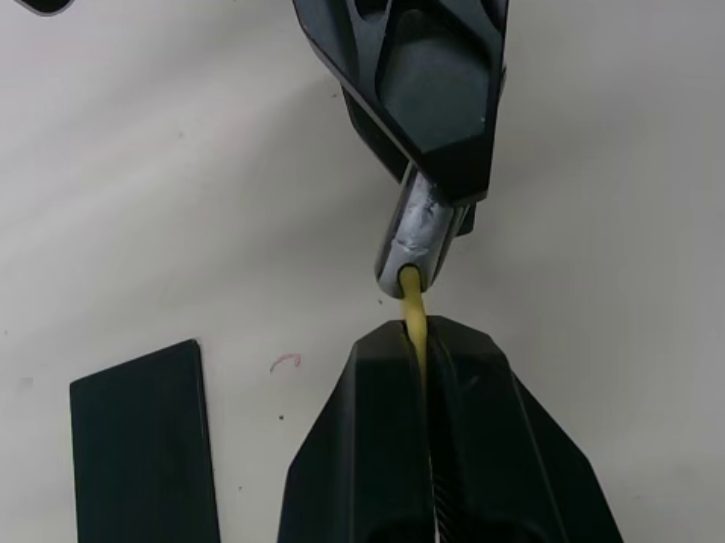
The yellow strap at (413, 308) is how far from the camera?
3.7 in
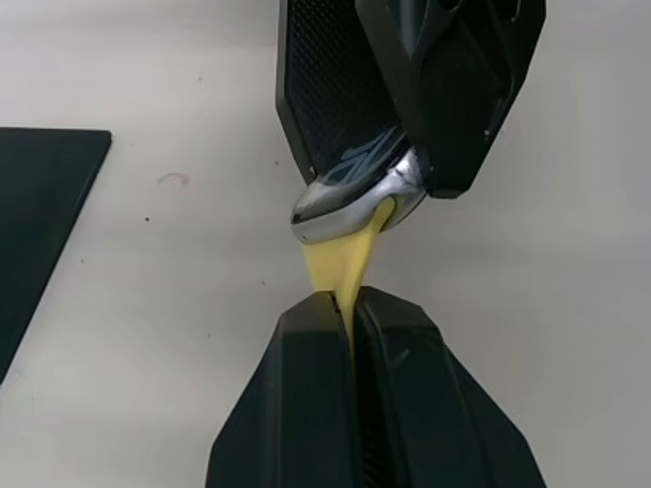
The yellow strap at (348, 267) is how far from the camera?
3.7 in
